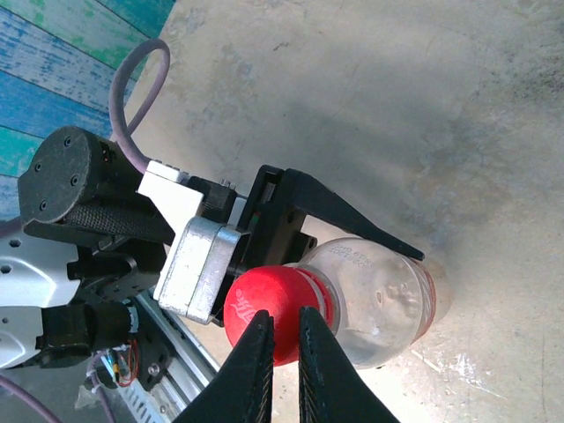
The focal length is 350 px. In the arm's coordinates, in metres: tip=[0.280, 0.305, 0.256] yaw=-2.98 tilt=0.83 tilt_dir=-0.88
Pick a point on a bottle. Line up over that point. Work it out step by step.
Bottle: at (376, 297)
Spot straight below the gripper: (290, 326)
Gap right in the image: about 0.004 m
Gap up in the image: about 0.005 m
Image right, in the arm's axes = (cos(yaw), sin(yaw)) = (cos(-2.98), sin(-2.98)) = (-0.987, -0.161)
Image up, in the arm's axes = (-sin(yaw), cos(yaw)) = (0.161, -0.987)
Move = gap right * image right + gap up * image up = 0.004 * (-0.987, -0.161) + 0.005 * (0.161, -0.987) = (-0.003, -0.006) m
New position = tip + move = (0.280, 0.305) + (-0.003, -0.006) = (0.277, 0.299) m
Length of the move = sqrt((-0.003)^2 + (-0.006)^2) = 0.007 m
Already lined up (within 0.02 m)? 0.007 < 0.02, so yes
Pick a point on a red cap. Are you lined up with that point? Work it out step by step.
Red cap: at (278, 290)
Spot straight below the gripper: (290, 326)
Gap right in the image: about -0.003 m
Gap up in the image: about 0.010 m
Image right, in the arm's axes = (cos(yaw), sin(yaw)) = (cos(-2.98), sin(-2.98)) = (-0.987, -0.161)
Image up, in the arm's axes = (-sin(yaw), cos(yaw)) = (0.161, -0.987)
Move = gap right * image right + gap up * image up = -0.003 * (-0.987, -0.161) + 0.010 * (0.161, -0.987) = (0.005, -0.009) m
New position = tip + move = (0.280, 0.305) + (0.005, -0.009) = (0.285, 0.296) m
Length of the move = sqrt(0.005^2 + (-0.009)^2) = 0.010 m
Lined up (within 0.02 m)? 0.010 < 0.02, so yes
